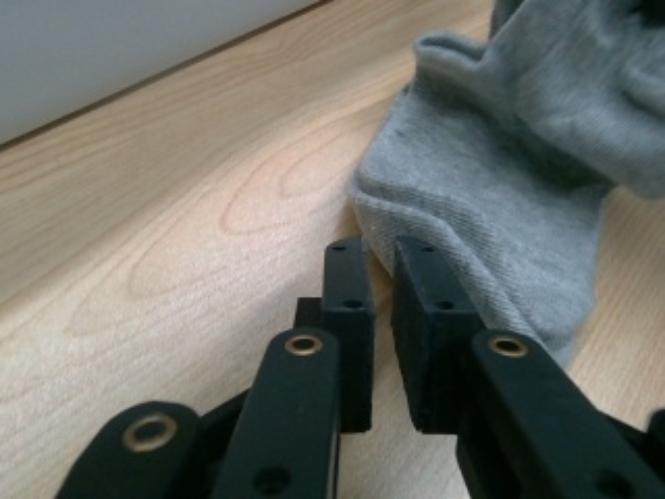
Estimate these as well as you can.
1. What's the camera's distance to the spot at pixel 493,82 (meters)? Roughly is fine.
around 0.12 meters
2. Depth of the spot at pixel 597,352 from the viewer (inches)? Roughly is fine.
around 5 inches
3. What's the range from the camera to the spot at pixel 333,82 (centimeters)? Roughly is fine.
around 17 centimeters
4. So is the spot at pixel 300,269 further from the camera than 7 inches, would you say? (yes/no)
no
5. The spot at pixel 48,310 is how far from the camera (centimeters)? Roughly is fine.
around 10 centimeters
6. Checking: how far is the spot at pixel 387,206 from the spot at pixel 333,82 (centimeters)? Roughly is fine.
around 8 centimeters
